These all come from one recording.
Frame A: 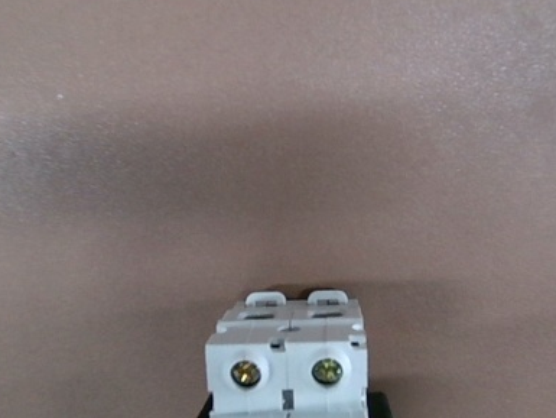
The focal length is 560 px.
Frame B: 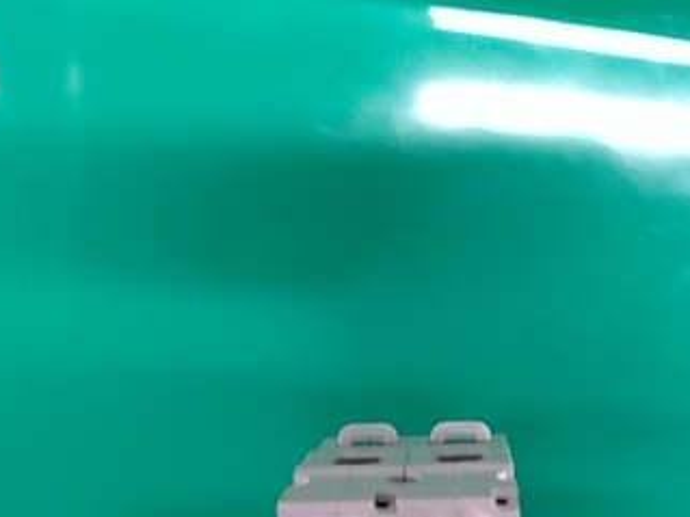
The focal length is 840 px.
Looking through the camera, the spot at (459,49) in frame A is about 14.6 cm away.
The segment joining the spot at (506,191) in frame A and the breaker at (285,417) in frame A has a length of 8.4 cm.
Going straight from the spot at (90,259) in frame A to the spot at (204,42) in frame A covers 7.1 cm.
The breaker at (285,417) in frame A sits 12.4 cm from the camera.
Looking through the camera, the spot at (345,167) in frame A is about 15.5 cm away.
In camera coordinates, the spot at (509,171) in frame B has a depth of 18.1 cm.
